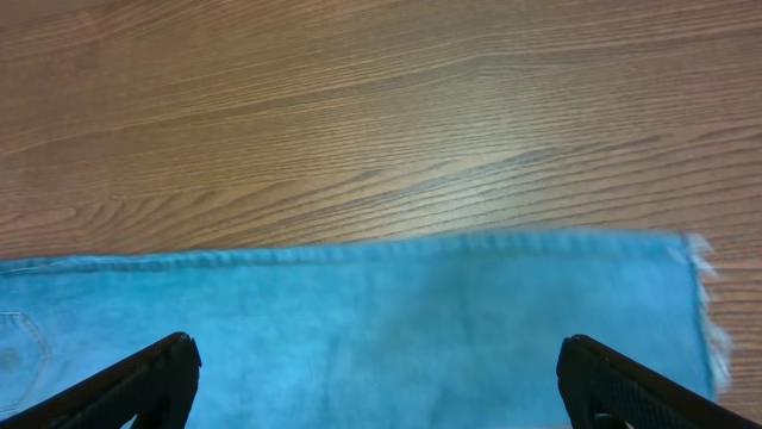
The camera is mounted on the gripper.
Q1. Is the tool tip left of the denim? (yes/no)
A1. yes

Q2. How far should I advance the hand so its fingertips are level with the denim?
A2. Around 0.221 m to go.

